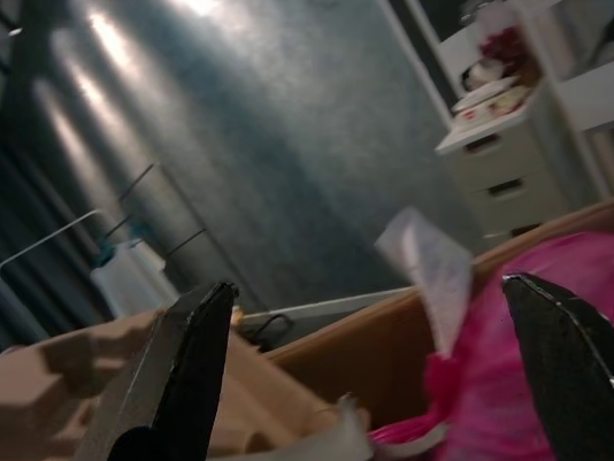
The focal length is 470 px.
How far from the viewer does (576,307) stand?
84mm

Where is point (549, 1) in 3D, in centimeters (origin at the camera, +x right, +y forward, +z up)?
(48.6, 91.1, 46.0)

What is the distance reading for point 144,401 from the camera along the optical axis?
0.071 m

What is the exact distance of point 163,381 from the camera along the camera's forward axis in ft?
0.240

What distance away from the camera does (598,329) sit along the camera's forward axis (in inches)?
3.09

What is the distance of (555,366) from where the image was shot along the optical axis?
86 mm

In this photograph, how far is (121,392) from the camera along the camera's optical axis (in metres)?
0.073

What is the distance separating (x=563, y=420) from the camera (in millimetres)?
82

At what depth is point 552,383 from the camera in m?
0.087

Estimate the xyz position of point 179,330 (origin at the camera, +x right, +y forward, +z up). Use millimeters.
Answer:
(-22, 83, -18)

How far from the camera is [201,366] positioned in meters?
0.083
